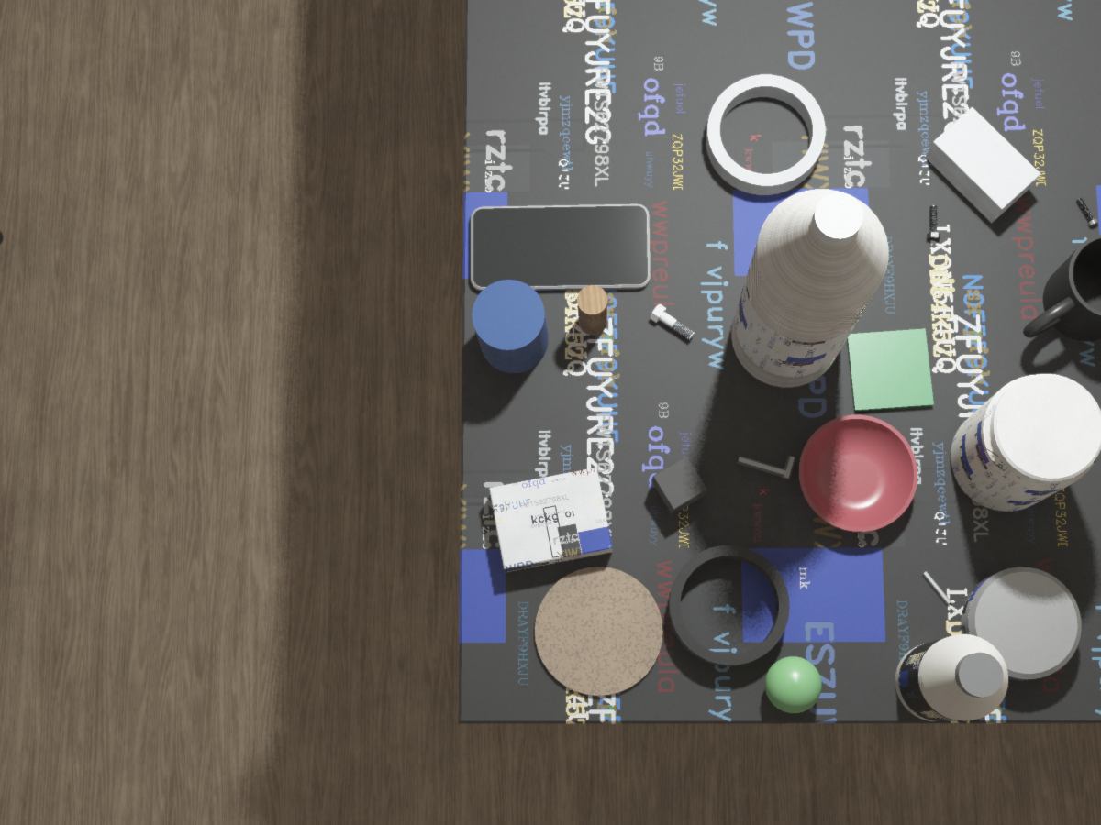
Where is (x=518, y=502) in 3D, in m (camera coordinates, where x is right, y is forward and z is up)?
(-0.025, 1.287, -0.071)

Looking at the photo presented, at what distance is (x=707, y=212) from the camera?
53.38 inches

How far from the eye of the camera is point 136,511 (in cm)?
206.8

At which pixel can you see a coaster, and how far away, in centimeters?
(598, 631), 128.9 centimeters

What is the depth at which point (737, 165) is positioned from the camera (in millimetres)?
1338

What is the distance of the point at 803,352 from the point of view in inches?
47.43

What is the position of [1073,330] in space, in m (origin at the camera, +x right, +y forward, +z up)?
(0.414, 1.306, 0.065)

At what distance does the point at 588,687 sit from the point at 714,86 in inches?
19.95

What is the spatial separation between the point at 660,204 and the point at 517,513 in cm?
28.6

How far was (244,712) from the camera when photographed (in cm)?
201.6

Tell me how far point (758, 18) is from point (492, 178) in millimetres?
263

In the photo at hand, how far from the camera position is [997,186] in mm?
1313

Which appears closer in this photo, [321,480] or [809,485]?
[809,485]

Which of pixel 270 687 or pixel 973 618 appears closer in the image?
pixel 973 618

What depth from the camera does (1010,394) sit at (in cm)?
117.5

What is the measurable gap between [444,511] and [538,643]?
77.8cm

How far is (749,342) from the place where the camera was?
1.257m

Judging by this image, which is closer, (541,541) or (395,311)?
(541,541)

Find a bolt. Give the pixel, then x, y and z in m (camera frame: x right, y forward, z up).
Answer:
(1087,212), at (0.436, 1.339, 0.163)
